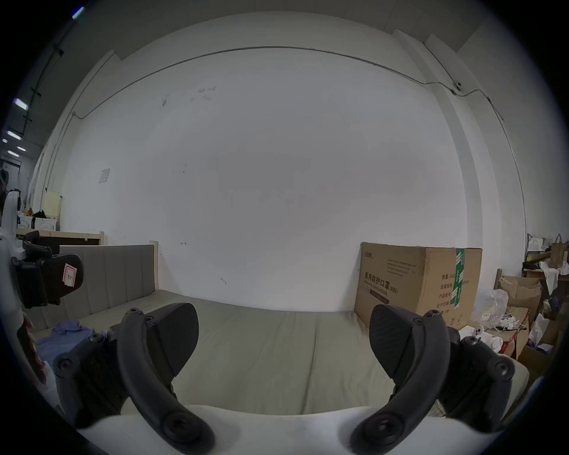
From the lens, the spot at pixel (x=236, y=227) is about 107.9 cm away.
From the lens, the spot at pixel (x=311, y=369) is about 47.5 cm away.
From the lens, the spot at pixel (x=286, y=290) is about 105.3 cm away.
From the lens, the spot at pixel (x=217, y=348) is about 54.8 cm away.
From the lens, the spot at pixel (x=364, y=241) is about 106.7 cm away.
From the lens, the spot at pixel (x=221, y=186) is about 109.7 cm away.
